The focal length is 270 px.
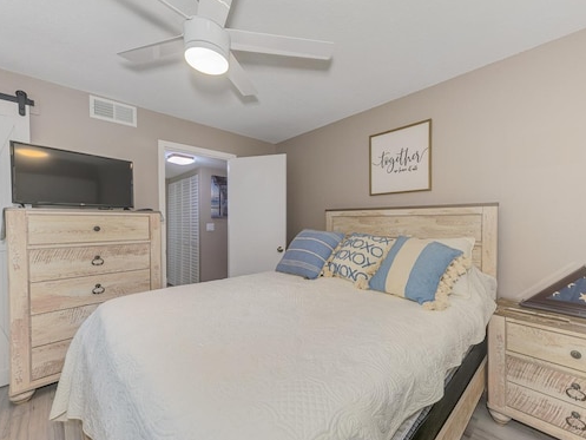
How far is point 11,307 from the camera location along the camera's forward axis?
186 centimetres

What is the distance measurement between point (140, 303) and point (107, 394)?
0.61 m

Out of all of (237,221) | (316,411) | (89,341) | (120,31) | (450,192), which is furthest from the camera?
(237,221)

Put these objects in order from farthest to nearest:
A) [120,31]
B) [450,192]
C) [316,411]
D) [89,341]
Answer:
[450,192], [120,31], [89,341], [316,411]

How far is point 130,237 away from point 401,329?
2138mm

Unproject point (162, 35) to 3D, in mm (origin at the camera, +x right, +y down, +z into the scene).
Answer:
(-778, -1113, 1752)

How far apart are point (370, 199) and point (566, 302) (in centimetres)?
160

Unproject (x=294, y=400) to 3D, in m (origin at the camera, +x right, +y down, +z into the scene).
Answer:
(0.01, 0.46, 0.69)

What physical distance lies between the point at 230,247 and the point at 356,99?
2.23 m

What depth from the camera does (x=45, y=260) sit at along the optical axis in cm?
198

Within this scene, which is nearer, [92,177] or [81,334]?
[81,334]

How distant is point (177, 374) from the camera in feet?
2.72

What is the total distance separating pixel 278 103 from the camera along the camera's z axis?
260cm

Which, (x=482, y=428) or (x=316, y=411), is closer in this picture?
(x=316, y=411)

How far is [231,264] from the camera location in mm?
3488

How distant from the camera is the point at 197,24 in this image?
4.12 ft

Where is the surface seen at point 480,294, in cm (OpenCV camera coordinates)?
(112, 44, 151)

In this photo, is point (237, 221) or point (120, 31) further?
point (237, 221)

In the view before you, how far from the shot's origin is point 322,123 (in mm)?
3084

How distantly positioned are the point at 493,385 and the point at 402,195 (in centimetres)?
150

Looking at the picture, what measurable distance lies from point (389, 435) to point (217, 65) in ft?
5.54

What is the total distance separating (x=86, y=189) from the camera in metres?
2.34

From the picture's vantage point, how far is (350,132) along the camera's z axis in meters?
2.83
